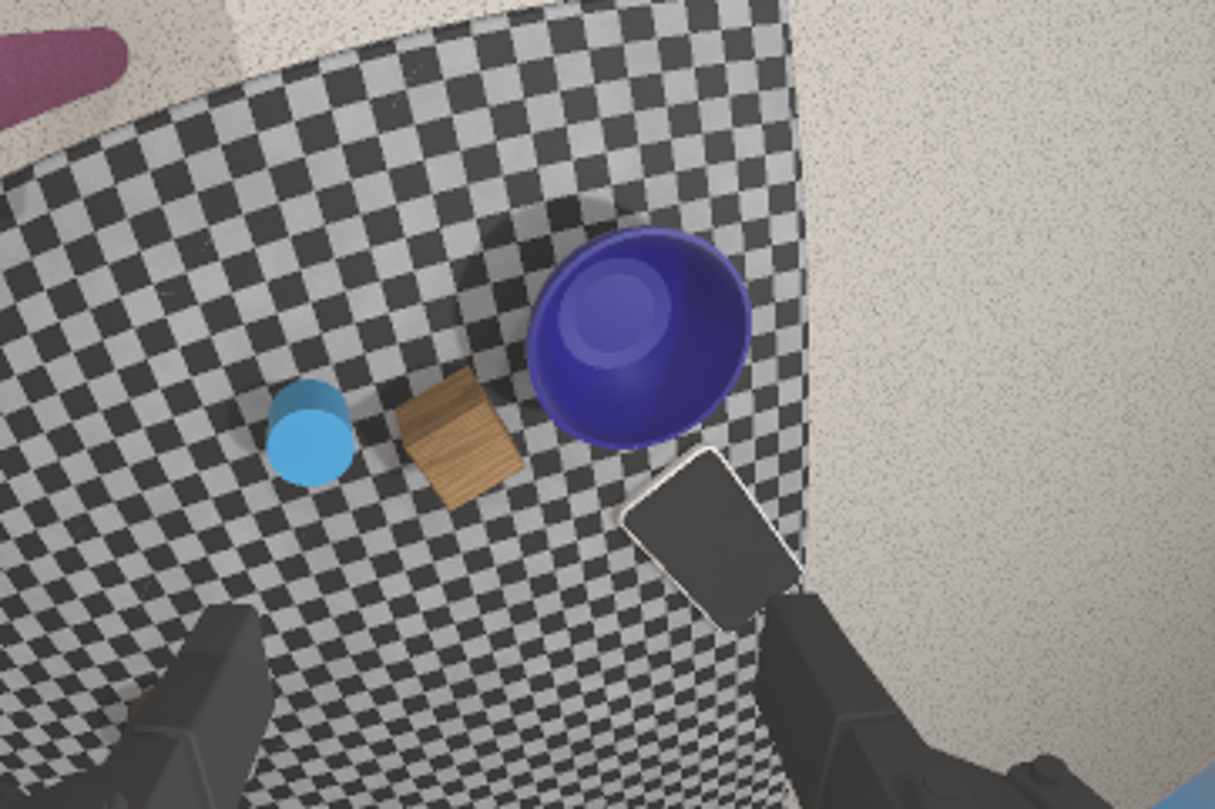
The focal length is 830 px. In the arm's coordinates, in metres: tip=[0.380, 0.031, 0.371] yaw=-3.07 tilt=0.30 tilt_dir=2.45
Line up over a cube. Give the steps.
Cube: pixel (458, 438)
Going straight down, the gripper lands at: (368, 221)
Offset right in the picture: about 0.029 m
Offset up in the picture: about -0.093 m
Picture right, in the arm's axes = (cos(yaw), sin(yaw)) = (cos(-3.07), sin(-3.07)) = (-0.997, -0.072)
Picture up, in the arm's axes = (-sin(yaw), cos(yaw)) = (0.072, -0.997)
Move = offset right * picture right + offset up * picture up = 0.029 * (-0.997, -0.072) + (-0.093) * (0.072, -0.997) = (-0.036, 0.091) m
Goal = tip + move = (0.380, 0.031) + (-0.036, 0.091) = (0.344, 0.122) m
Length of the move = sqrt((-0.036)^2 + 0.091^2) = 0.098 m
Lined up to begin with (within 0.02 m)? 0.098 >= 0.02, so no
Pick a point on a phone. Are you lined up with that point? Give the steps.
Phone: pixel (709, 538)
Going straight down, the gripper lands at: (368, 221)
Offset right in the picture: about 0.186 m
Offset up in the picture: about -0.204 m
Picture right, in the arm's axes = (cos(yaw), sin(yaw)) = (cos(-3.07), sin(-3.07)) = (-0.997, -0.072)
Picture up, in the arm's axes = (-sin(yaw), cos(yaw)) = (0.072, -0.997)
Move = offset right * picture right + offset up * picture up = 0.186 * (-0.997, -0.072) + (-0.204) * (0.072, -0.997) = (-0.200, 0.190) m
Goal = tip + move = (0.380, 0.031) + (-0.200, 0.190) = (0.180, 0.221) m
Length of the move = sqrt((-0.200)^2 + 0.190^2) = 0.276 m
Lined up (within 0.02 m)? 0.276 >= 0.02, so no
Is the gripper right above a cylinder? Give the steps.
Cylinder: pixel (310, 434)
Going straight down, the gripper lands at: (368, 221)
Offset right in the picture: about -0.037 m
Offset up in the picture: about -0.088 m
Picture right, in the arm's axes = (cos(yaw), sin(yaw)) = (cos(-3.07), sin(-3.07)) = (-0.997, -0.072)
Picture up, in the arm's axes = (-sin(yaw), cos(yaw)) = (0.072, -0.997)
Move = offset right * picture right + offset up * picture up = -0.037 * (-0.997, -0.072) + (-0.088) * (0.072, -0.997) = (0.031, 0.090) m
Goal = tip + move = (0.380, 0.031) + (0.031, 0.090) = (0.411, 0.121) m
Length of the move = sqrt(0.031^2 + 0.090^2) = 0.095 m
Lined up (within 0.02 m)? 0.095 >= 0.02, so no
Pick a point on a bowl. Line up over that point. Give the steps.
Bowl: pixel (639, 337)
Going straight down, the gripper lands at: (368, 221)
Offset right in the picture: about 0.131 m
Offset up in the picture: about -0.070 m
Picture right, in the arm's axes = (cos(yaw), sin(yaw)) = (cos(-3.07), sin(-3.07)) = (-0.997, -0.072)
Picture up, in the arm's axes = (-sin(yaw), cos(yaw)) = (0.072, -0.997)
Move = offset right * picture right + offset up * picture up = 0.131 * (-0.997, -0.072) + (-0.070) * (0.072, -0.997) = (-0.136, 0.060) m
Goal = tip + move = (0.380, 0.031) + (-0.136, 0.060) = (0.244, 0.091) m
Length of the move = sqrt((-0.136)^2 + 0.060^2) = 0.149 m
Lined up to begin with (within 0.02 m)? 0.149 >= 0.02, so no
